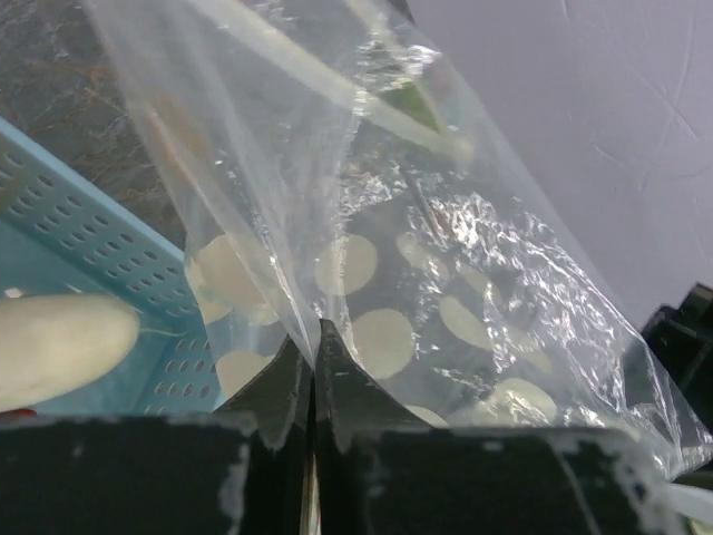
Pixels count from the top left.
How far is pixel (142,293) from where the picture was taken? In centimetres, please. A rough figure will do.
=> 28 cm
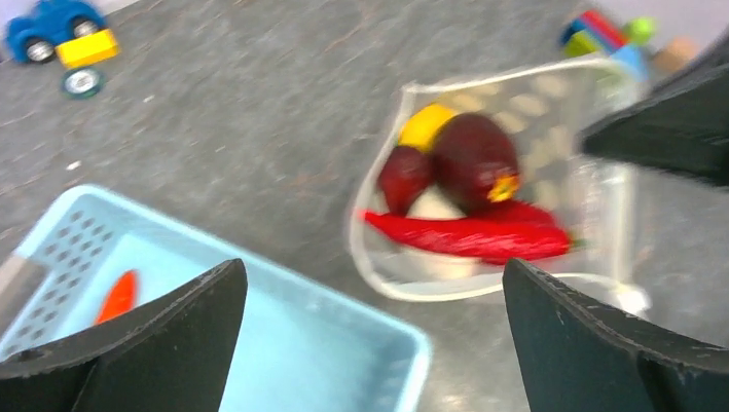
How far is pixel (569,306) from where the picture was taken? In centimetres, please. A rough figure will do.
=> 10 cm
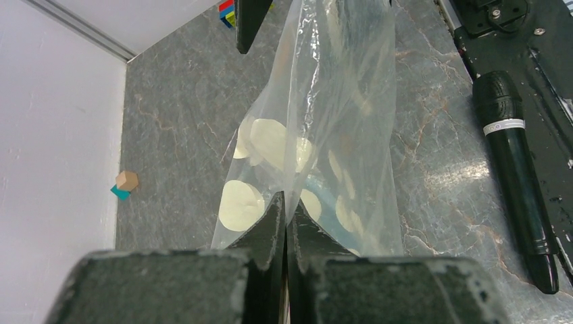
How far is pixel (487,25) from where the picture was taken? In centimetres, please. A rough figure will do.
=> 38 cm
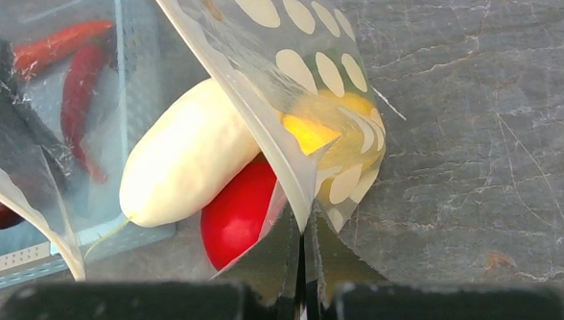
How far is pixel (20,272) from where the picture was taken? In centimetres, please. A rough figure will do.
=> 34 cm
